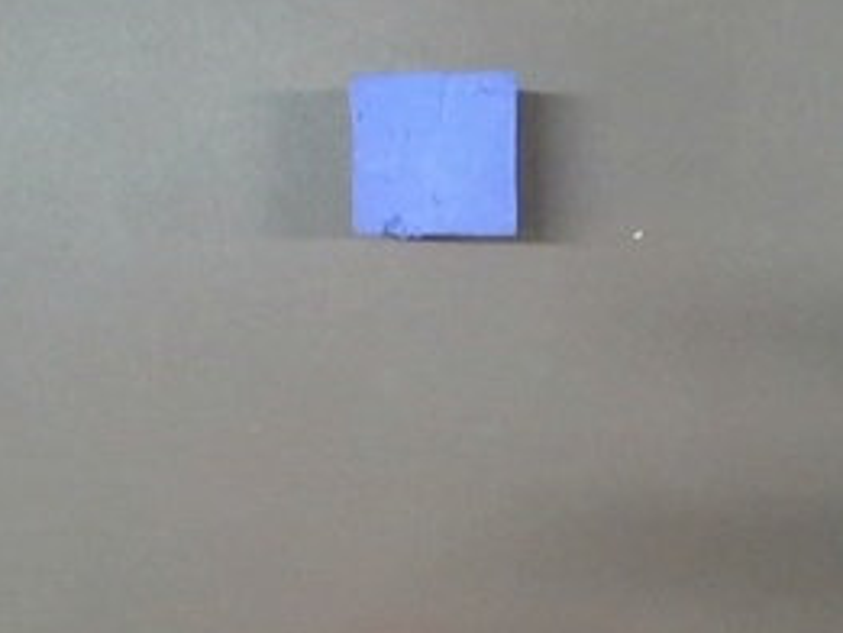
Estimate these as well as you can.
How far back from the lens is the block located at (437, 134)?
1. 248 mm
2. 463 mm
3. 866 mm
2
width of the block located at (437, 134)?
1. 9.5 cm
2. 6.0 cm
2
